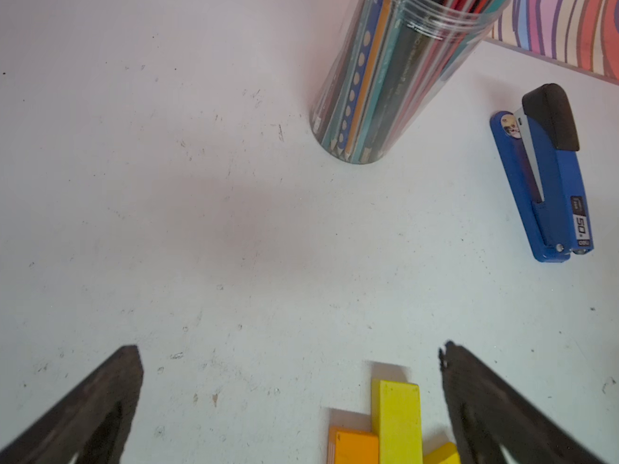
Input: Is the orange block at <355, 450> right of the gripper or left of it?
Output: Confirmed: right.
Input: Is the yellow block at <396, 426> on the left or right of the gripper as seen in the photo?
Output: Right, that's it.
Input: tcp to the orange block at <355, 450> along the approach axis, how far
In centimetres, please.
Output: Something like 4.1 cm.
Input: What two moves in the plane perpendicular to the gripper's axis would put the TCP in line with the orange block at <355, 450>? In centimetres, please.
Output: Move 4.0 cm to the right and 13.2 cm down.
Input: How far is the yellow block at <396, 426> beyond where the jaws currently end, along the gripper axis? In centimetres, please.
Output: That'd be 5.2 cm.
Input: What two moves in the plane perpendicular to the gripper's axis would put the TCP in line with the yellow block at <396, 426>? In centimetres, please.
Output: The in-plane displacement from the gripper axis to the yellow block at <396, 426> amounts to 6.9 cm to the right and 13.1 cm down.
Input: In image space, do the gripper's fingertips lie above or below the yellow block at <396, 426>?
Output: The gripper's fingertips appear above the yellow block at <396, 426> in the photo.
